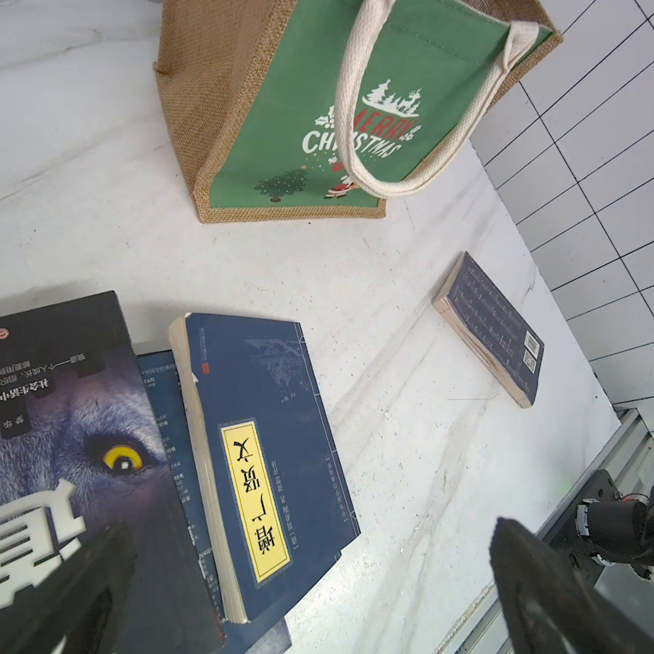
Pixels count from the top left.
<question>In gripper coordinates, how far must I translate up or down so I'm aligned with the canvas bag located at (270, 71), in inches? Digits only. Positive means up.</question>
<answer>4.7</answer>
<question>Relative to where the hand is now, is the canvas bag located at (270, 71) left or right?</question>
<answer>left</answer>
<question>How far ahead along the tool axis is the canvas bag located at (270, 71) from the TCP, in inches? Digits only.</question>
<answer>8.4</answer>
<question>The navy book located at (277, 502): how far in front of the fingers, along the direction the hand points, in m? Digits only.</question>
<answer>0.117</answer>
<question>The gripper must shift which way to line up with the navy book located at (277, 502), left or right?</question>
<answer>left</answer>
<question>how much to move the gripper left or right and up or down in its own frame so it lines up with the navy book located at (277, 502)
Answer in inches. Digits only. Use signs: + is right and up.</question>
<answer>(-0.8, -5.2)</answer>
